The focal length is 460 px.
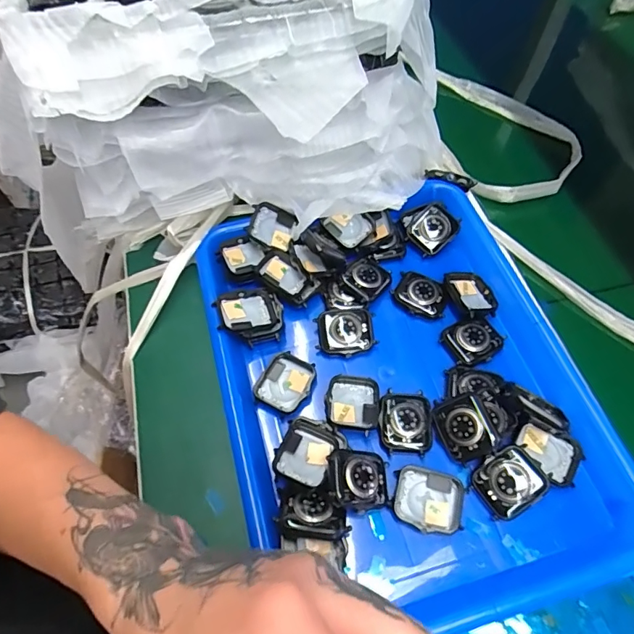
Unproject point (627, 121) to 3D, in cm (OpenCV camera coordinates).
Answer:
(48.9, -30.8, 72.6)

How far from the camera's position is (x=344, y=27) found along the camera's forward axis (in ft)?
1.03

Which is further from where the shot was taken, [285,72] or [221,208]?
[221,208]

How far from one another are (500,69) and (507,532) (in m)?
0.90

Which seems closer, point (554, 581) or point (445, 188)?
point (554, 581)

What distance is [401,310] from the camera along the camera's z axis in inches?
15.16

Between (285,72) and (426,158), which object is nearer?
(285,72)

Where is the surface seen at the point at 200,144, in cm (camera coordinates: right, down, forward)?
(-9.1, -13.4, 36.0)

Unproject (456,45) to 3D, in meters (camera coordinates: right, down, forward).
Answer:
(0.278, -0.541, 0.919)

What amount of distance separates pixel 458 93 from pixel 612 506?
450 millimetres

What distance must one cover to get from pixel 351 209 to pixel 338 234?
26 mm

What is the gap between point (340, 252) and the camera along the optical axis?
0.40 meters

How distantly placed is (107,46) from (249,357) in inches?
9.44

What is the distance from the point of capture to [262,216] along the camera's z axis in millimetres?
399

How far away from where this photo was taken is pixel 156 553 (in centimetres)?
20.8

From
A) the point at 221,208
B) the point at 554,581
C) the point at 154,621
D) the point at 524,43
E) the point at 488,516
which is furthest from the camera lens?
the point at 524,43

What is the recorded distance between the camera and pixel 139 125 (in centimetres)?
34.3

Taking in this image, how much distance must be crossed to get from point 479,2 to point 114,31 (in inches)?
31.54

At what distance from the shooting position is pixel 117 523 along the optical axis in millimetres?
224

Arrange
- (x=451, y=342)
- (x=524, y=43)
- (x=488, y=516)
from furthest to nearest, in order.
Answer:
1. (x=524, y=43)
2. (x=451, y=342)
3. (x=488, y=516)

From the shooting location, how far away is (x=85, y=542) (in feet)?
0.70

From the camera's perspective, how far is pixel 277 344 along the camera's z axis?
37.8 cm
